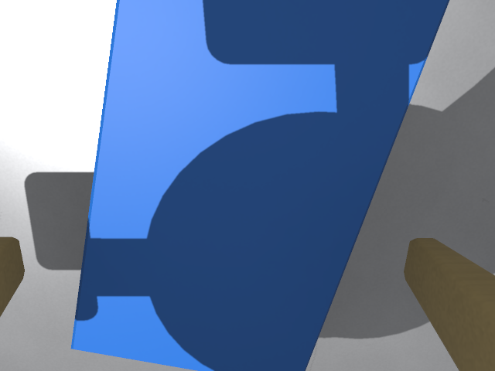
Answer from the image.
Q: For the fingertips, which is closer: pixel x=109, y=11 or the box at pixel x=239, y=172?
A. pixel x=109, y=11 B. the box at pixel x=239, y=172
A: B.
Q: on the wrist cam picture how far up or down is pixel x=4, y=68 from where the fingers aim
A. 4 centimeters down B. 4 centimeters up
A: B.
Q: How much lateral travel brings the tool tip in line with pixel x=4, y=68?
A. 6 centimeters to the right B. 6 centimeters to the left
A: B.
